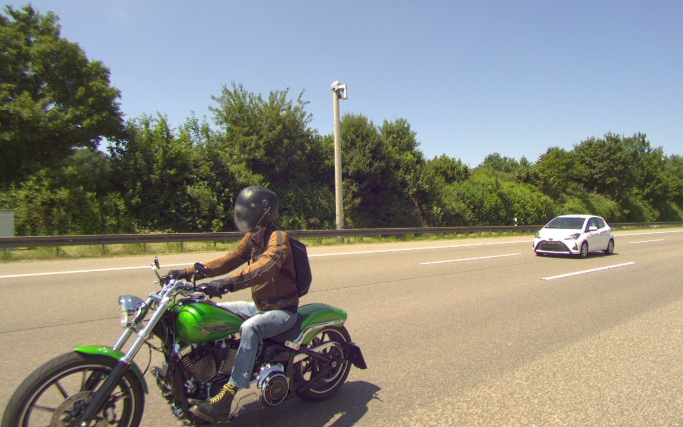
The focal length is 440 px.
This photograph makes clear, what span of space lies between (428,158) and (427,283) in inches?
1298

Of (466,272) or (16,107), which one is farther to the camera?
(16,107)

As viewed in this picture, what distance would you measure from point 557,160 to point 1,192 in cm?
5421

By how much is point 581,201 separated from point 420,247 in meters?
42.1

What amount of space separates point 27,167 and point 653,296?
2254 centimetres

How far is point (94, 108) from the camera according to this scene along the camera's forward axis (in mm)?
23266

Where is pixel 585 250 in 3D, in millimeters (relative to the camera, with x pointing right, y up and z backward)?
(8382, -1235, -15312)

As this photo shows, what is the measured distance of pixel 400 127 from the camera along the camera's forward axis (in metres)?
37.1

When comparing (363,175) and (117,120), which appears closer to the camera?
(117,120)

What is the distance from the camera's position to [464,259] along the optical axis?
14.6 metres

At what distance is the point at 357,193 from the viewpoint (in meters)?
30.3

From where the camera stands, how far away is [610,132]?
204ft

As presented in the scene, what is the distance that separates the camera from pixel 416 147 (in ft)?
121

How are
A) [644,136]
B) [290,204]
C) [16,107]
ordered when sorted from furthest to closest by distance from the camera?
[644,136]
[290,204]
[16,107]

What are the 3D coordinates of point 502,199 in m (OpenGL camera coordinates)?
(14.98, 1.22, -41.38)

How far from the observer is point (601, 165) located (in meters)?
59.3

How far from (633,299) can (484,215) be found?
3269 cm

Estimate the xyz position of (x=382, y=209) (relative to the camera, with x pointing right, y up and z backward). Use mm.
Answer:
(2959, 289, -31583)

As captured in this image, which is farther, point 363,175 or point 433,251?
point 363,175

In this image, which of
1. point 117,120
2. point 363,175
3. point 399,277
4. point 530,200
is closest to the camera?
point 399,277

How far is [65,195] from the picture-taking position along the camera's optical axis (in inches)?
728

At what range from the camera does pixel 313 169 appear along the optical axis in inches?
1170

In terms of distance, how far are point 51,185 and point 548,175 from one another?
4640 cm
